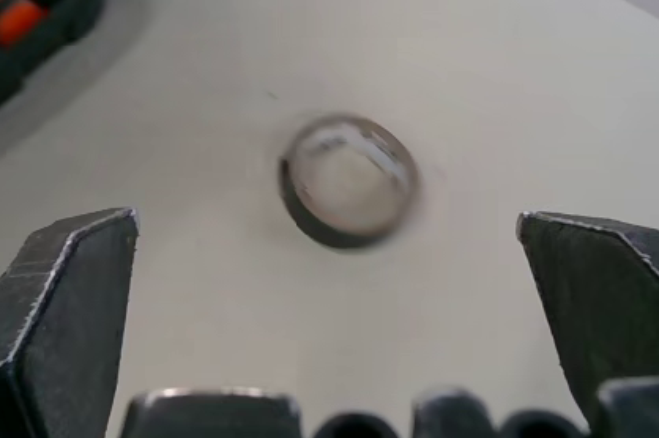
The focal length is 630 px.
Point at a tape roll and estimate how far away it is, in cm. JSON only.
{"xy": [361, 222], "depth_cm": 24.7}
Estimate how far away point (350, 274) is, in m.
0.238
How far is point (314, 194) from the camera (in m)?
0.245
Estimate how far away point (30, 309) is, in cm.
6.4
